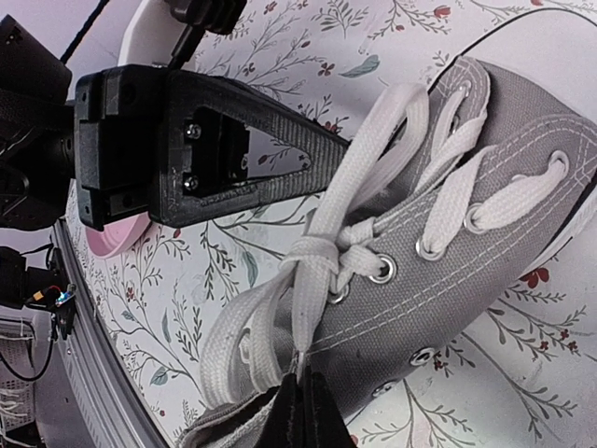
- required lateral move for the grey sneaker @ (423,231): Right.
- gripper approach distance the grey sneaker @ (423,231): 1.3 centimetres.
